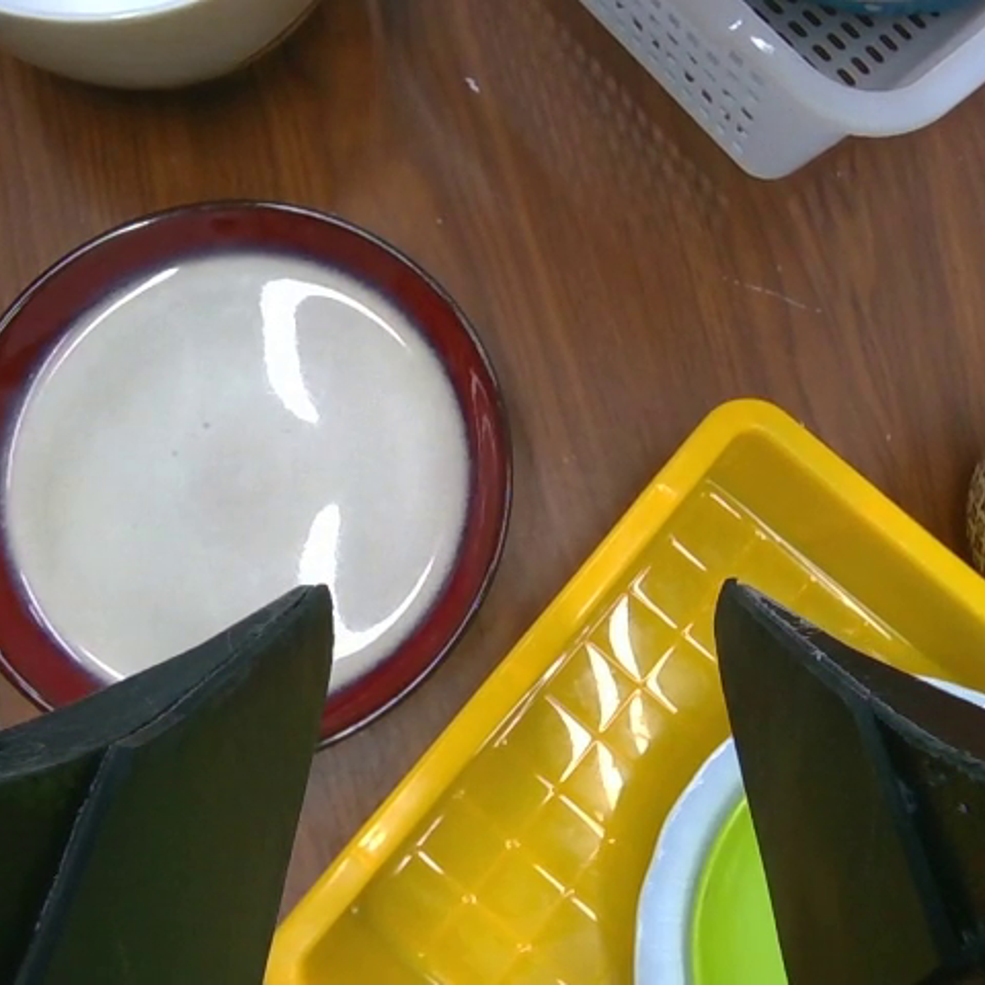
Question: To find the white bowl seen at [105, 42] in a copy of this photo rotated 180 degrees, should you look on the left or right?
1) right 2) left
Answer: 1) right

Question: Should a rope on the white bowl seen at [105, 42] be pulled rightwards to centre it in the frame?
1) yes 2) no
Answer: 1) yes

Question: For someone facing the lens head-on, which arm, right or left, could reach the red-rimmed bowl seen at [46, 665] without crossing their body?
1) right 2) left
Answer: 1) right

